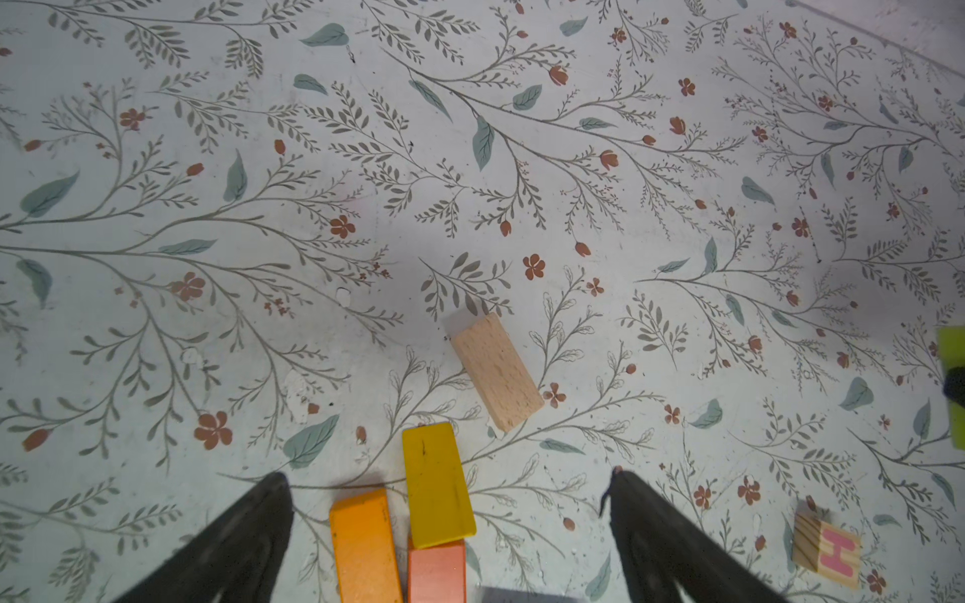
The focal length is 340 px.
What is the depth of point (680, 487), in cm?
21.7
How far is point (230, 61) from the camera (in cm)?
22.5
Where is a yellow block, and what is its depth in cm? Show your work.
Position in the image: (440, 509)
Edges: (408, 490), (464, 479)
Size in the image = sqrt((464 - 408)**2 + (490 - 479)**2) = 57 px
True size ~ 2.9 cm
Distance from the camera = focal length * true size / size in the image = 340 * 2.9 / 57 = 17.3 cm
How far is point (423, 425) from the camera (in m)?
0.200
